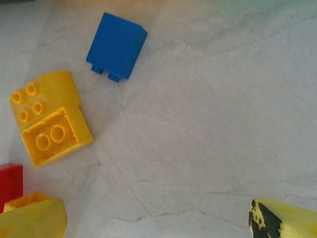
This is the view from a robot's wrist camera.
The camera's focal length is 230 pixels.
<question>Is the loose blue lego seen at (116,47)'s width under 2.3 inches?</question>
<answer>Yes.</answer>
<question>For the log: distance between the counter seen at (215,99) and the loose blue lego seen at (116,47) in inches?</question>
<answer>3.1 inches.</answer>
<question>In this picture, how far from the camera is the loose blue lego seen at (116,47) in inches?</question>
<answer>6.4 inches.</answer>
